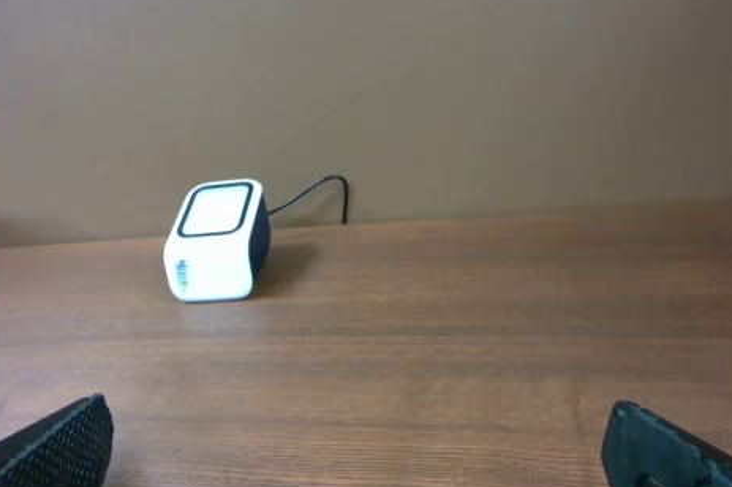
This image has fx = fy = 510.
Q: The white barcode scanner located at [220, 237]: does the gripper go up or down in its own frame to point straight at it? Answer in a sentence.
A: To aim directly at the white barcode scanner located at [220, 237], the end effector must shift, in its own frame, down.
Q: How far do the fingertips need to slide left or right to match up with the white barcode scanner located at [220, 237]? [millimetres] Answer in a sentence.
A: The off-center distance of the white barcode scanner located at [220, 237] from the gripper centerline is 137 mm left.
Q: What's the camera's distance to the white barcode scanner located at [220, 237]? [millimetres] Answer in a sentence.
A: The white barcode scanner located at [220, 237] sits 504 mm from the camera.
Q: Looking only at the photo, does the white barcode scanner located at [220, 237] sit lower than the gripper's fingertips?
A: No.
